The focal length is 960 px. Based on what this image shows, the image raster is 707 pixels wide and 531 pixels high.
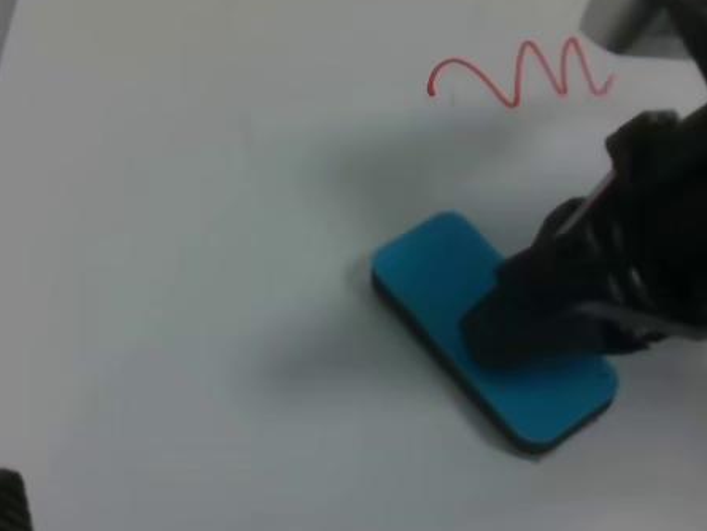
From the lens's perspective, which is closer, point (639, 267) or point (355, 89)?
point (639, 267)

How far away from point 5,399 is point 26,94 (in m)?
0.170

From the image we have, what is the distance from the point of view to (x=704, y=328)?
0.316 meters

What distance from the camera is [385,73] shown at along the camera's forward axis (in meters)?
0.492

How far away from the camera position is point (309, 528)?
340 mm

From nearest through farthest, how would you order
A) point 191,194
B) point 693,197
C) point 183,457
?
point 693,197 < point 183,457 < point 191,194

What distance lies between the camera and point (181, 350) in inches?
15.17

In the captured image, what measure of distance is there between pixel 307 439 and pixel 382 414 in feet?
0.102

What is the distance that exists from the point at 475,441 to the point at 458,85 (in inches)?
7.90

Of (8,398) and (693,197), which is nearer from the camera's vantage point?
(693,197)

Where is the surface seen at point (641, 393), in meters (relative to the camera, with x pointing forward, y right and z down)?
(0.386, 0.116, 0.051)

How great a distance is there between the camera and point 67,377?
37.5 cm

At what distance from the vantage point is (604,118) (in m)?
0.486

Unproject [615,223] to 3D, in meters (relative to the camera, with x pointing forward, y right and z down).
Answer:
(0.309, 0.084, -0.013)

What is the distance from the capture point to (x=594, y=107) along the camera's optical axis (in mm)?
490

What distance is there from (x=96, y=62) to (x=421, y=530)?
28.7cm

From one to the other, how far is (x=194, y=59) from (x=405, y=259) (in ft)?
0.547

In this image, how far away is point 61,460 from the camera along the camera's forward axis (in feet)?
1.156

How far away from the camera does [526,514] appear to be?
0.348m

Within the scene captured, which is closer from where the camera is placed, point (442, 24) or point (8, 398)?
point (8, 398)

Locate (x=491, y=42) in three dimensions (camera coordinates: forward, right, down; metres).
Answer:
(0.511, 0.072, -0.116)

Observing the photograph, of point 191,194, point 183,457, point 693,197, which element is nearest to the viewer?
point 693,197

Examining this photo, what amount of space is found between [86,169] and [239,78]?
0.091m
